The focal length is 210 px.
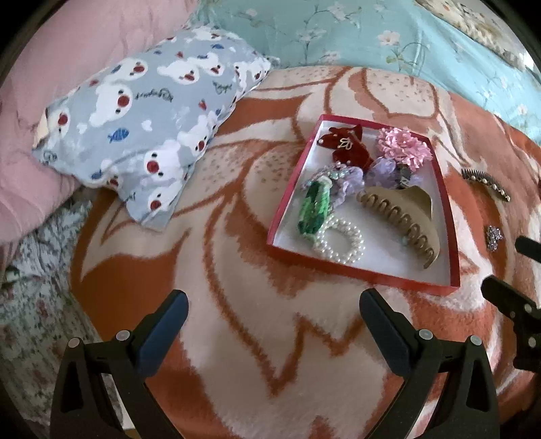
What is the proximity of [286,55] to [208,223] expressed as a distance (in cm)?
53.1

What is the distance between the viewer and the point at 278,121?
0.380 metres

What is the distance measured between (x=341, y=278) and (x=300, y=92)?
0.438 metres

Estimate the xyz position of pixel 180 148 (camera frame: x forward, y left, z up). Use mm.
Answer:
(282, 145, 130)

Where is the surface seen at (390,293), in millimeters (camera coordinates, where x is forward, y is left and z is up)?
(178, -115, -61)

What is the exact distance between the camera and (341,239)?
8.69 inches

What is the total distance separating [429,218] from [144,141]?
0.380m

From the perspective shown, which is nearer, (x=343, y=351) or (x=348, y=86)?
(x=343, y=351)

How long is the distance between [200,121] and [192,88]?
0.063 metres

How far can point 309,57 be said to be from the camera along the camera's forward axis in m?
0.419

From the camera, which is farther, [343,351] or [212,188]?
[212,188]

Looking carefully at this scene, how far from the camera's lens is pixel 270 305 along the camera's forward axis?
191 mm

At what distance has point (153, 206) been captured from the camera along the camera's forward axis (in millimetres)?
279

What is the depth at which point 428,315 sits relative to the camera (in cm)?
15.8

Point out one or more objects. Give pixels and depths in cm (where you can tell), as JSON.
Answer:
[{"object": "pearl hair comb", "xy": [487, 184]}, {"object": "pearl bracelet", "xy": [358, 238]}, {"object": "dark red bow clip", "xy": [348, 145], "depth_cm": 29.4}, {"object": "green clip", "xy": [313, 209], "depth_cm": 22.8}, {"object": "bear-print pillow", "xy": [145, 118], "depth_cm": 22.6}, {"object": "pink quilt", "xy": [51, 68]}]

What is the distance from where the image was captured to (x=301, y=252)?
22.0 centimetres

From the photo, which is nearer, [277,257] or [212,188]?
[277,257]

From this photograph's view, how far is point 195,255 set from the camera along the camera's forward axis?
0.241 meters
